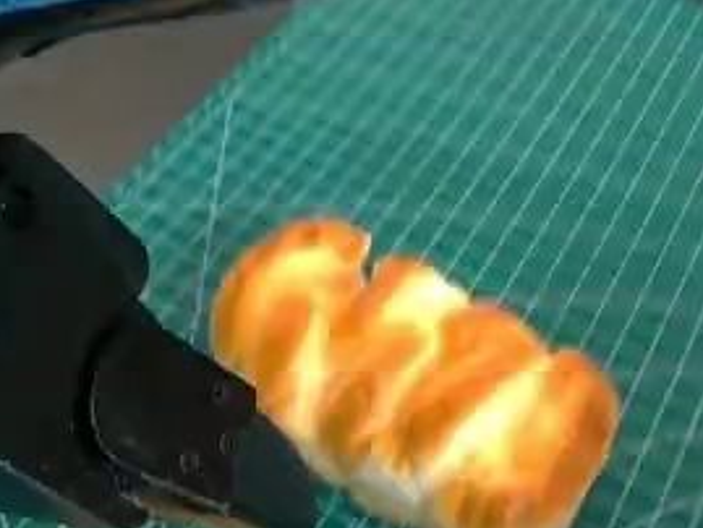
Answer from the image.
[request] Check the photo: how much farther is the spot at pixel (x=469, y=213) than the spot at pixel (x=346, y=369)?
[reply] Roughly 7.1 cm farther from the camera.
[request] Check the photo: how much farther is the spot at pixel (x=361, y=226) than the long braided bread at (x=414, y=390)?
[reply] Roughly 7.5 cm farther from the camera.
[request] Check the photo: how much farther is the spot at pixel (x=335, y=194) than the spot at pixel (x=429, y=463)?
[reply] Roughly 9.2 cm farther from the camera.
[request] Check the photo: how much farther is the spot at pixel (x=424, y=87) than the spot at pixel (x=199, y=333)?
[reply] Roughly 6.1 cm farther from the camera.
[request] Now find how far the long braided bread at (x=414, y=390) is from the spot at pixel (x=361, y=226).
[reply] Approximately 8.9 cm.
[request] Measure the straight-line distance from the spot at pixel (x=429, y=463) to the spot at pixel (x=346, y=369).
[reply] I get 3.3 cm.
